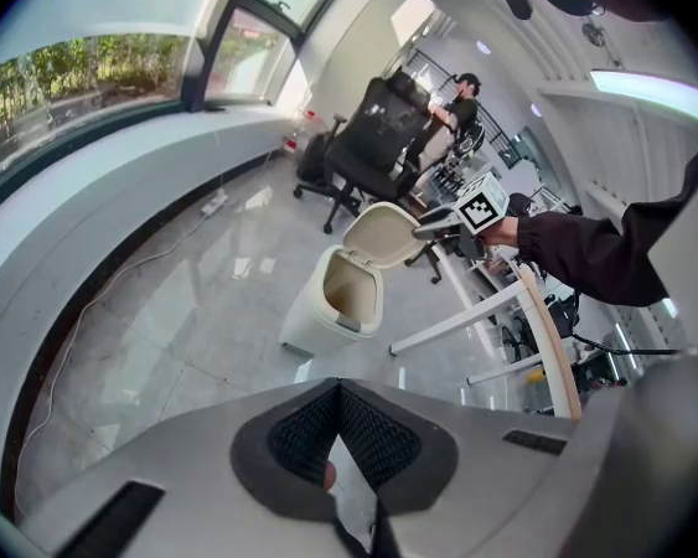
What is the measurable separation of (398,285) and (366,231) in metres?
0.92

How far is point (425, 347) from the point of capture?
1.19 metres

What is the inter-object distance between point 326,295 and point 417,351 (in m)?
0.74

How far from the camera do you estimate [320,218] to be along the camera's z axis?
1.28m

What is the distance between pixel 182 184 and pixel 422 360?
1605 millimetres

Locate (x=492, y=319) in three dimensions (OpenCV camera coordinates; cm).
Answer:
(212.5, 56.9, 239.2)

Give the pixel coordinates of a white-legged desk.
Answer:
(533, 306)

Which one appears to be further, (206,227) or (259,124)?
(259,124)

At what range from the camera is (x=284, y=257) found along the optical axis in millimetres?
927

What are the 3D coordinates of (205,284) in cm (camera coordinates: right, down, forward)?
(-56.7, 1.8, 62.4)

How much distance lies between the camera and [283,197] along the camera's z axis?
1.19 metres

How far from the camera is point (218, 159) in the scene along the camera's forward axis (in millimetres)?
758

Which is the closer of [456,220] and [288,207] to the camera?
[456,220]

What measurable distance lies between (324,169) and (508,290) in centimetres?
152.3

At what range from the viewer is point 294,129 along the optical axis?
1.24m

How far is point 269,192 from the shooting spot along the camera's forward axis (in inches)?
44.82

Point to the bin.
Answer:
[335, 301]

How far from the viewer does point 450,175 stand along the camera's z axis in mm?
4571

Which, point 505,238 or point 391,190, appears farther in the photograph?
point 391,190
